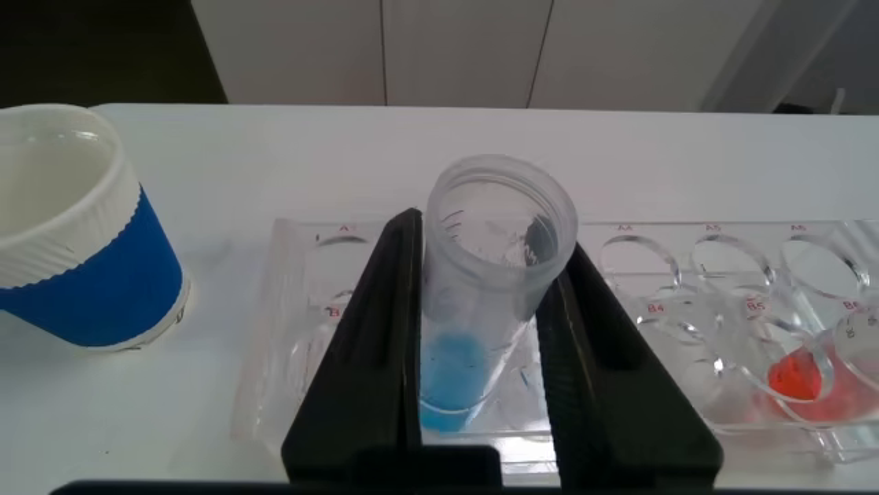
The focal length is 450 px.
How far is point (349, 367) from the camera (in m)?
0.078
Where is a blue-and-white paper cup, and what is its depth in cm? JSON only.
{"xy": [76, 226], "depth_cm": 15.1}
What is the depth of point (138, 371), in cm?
20.8
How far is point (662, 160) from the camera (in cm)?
31.1
